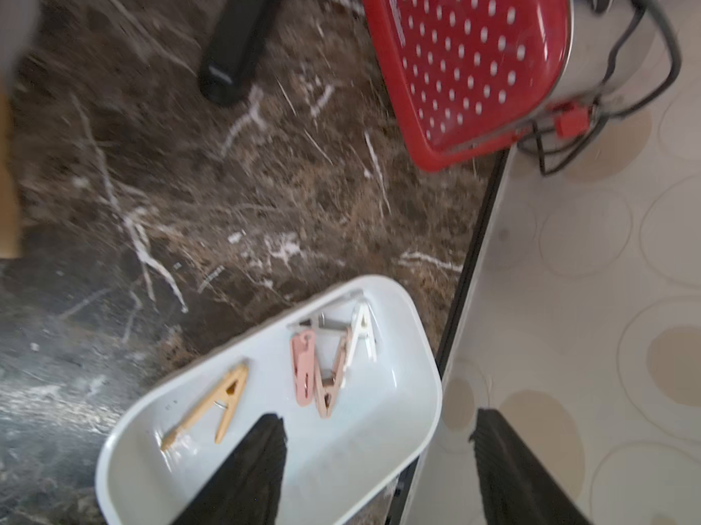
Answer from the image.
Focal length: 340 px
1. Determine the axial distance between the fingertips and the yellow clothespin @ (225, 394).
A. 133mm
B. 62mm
A.
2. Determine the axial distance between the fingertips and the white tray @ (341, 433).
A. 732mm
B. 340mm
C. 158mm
C.
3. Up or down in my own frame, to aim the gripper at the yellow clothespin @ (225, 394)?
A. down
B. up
A.
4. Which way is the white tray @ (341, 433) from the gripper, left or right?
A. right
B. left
B.
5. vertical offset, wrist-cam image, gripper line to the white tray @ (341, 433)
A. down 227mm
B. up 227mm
A.
